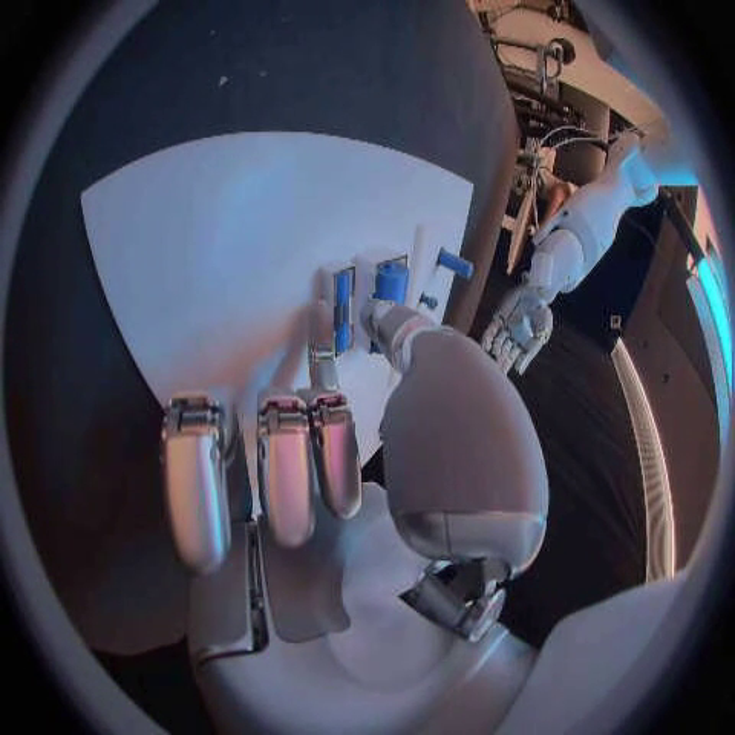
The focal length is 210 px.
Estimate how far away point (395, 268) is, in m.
0.15
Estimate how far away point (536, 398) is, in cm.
102.7
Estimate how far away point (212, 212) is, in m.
0.07
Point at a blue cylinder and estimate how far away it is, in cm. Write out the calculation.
Position in the image: (391, 279)
Edges: (375, 280), (406, 283)
Size in the image = sqrt((406 - 375)^2 + (283 - 280)^2) = 31 px
Actual size ≈ 2.3 cm
Depth = focal length * actual size / size in the image = 210 * 2.3 / 31 = 15.6 cm
